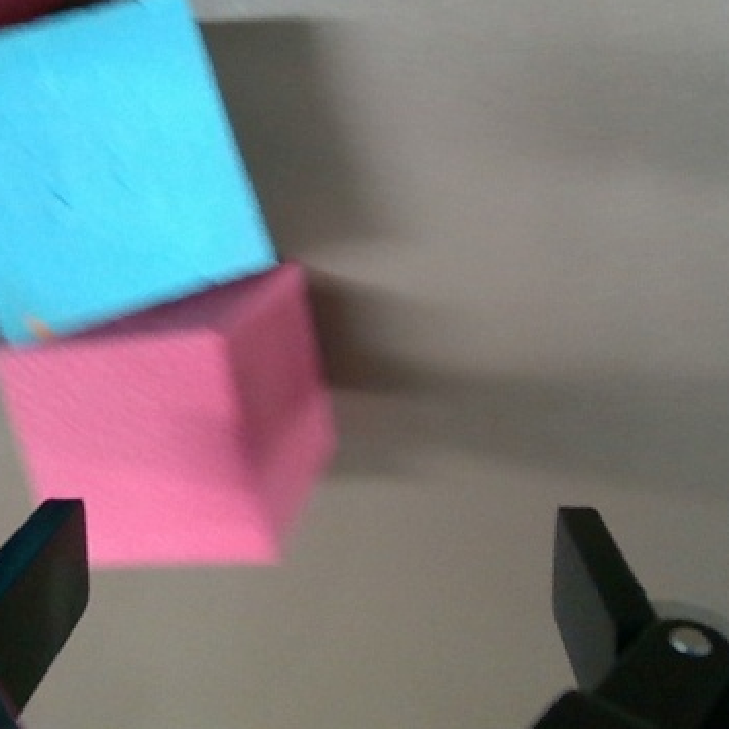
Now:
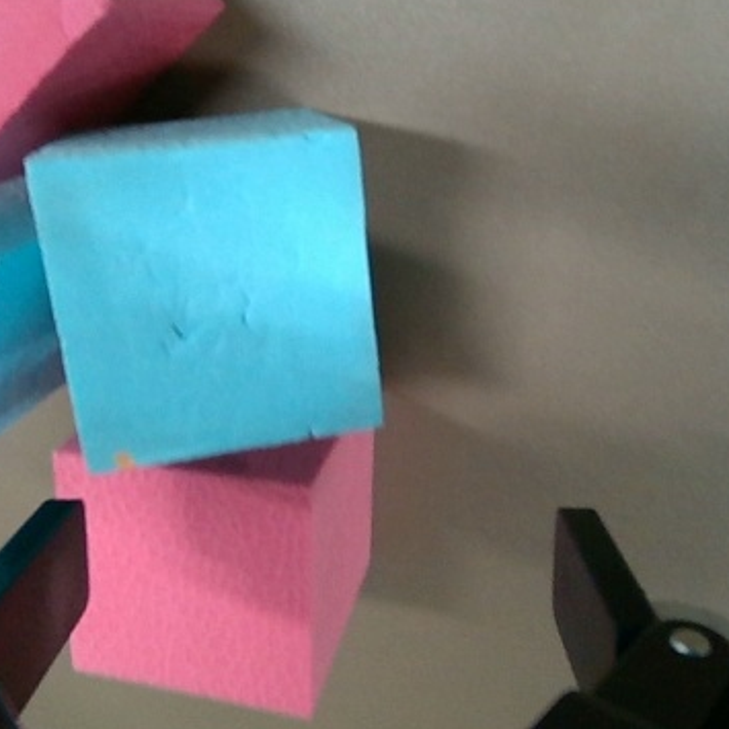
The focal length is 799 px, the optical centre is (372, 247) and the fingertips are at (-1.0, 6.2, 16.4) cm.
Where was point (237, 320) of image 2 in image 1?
[114, 181]
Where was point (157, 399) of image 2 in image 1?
[56, 265]
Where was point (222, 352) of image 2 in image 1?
[106, 212]
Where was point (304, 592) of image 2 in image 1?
[242, 437]
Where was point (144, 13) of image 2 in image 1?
out of view
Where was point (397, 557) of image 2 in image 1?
[355, 431]
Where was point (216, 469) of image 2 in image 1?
[134, 335]
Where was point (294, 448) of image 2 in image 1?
[198, 298]
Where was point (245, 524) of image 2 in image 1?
[174, 384]
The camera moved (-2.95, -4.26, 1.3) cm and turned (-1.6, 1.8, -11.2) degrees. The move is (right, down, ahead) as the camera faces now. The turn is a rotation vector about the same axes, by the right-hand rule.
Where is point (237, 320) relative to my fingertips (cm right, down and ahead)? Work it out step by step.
In image 1: (114, 181)
Lens distortion: small
Corrected for the turn = (114, 181) rotated by (1.6, -1.8, 11.2) degrees = (105, 106)
Disparity in y = 106 - 320 = -214 px
Pixels from centre = 106 - 247 = -141 px
Depth = (focal length * move down - pixels from centre * move ahead) / disparity = (799 * (-4.26) - (-141) * 1.3) / (-214) = (-3403.74 - (-183.3)) / (-214) = -3220.44 / (-214) = 15.0 cm
Right of the camera = (x - centre x) * depth / focal length = (237 - 372) * 15.0 / 799 = -2.5 cm
Down from the camera = (y - centre y) * depth / focal length = (320 - 247) * 15.0 / 799 = 1.4 cm
From the fingertips = (right, down, depth) - fingertips = (-2.5, 1.4, 15.0) - (-1.0, 6.2, 16.4) = (-1.5, -4.8, -1.4) cm
Between the fingers? no
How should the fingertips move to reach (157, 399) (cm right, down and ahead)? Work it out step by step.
In image 1: (56, 265)
Lens distortion: small
Corrected for the turn = (56, 265) rotated by (1.6, -1.8, 11.2) degrees = (31, 178)
Disparity in y = 178 - 399 = -221 px
Pixels from centre = 178 - 247 = -69 px
Depth = (focal length * move down - pixels from centre * move ahead) / disparity = (799 * (-4.26) - (-69) * 1.3) / (-221) = (-3403.74 - (-89.7)) / (-221) = -3314.04 / (-221) = 15.0 cm
Right of the camera = (x - centre x) * depth / focal length = (157 - 372) * 15.0 / 799 = -4.0 cm
Down from the camera = (y - centre y) * depth / focal length = (399 - 247) * 15.0 / 799 = 2.9 cm
From the fingertips = (right, down, depth) - fingertips = (-4.0, 2.9, 15.0) - (-1.0, 6.2, 16.4) = (-3.0, -3.3, -1.4) cm
Between the fingers? no
